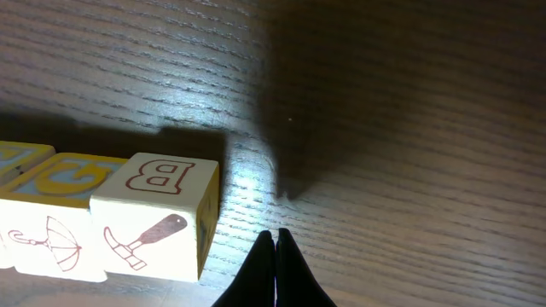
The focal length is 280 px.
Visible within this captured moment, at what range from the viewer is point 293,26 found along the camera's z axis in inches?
3.16

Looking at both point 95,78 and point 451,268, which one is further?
point 451,268

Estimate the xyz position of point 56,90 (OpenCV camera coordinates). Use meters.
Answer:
(-0.072, -0.021, 0.093)

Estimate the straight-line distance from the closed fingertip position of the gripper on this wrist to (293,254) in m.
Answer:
0.023

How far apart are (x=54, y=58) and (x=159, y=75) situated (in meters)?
0.034

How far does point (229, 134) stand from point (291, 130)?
21mm

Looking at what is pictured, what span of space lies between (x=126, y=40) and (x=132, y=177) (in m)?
0.042

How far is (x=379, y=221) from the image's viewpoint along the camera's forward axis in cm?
10.9

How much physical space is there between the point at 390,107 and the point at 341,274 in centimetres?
7.7

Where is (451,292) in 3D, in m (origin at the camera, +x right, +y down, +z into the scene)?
(0.082, 0.064, 0.125)

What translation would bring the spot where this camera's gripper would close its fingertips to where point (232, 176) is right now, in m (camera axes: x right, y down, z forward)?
(-0.014, -0.026, 0.009)

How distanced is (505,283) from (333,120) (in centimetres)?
11.0

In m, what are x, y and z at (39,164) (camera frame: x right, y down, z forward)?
(-0.078, 0.004, 0.093)

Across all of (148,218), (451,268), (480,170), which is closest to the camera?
(148,218)

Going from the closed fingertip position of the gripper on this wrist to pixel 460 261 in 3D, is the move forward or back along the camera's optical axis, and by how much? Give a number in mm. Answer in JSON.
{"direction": "forward", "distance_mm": 21}

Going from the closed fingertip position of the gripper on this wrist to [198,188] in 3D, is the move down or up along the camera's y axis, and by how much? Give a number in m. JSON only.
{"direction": "up", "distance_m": 0.024}

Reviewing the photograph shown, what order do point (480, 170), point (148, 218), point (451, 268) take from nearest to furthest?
point (148, 218)
point (480, 170)
point (451, 268)

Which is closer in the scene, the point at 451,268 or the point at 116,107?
the point at 116,107

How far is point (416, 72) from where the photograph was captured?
0.276 feet

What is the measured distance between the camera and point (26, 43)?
0.283 ft

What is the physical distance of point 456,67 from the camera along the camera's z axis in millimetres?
83

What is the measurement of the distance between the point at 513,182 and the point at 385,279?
63 millimetres

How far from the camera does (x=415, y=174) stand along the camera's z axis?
9.9 centimetres

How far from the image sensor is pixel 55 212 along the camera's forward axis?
0.078 meters

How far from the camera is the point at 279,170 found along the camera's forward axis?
0.102m

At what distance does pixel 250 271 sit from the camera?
0.066m

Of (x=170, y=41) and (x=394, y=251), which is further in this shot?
(x=394, y=251)
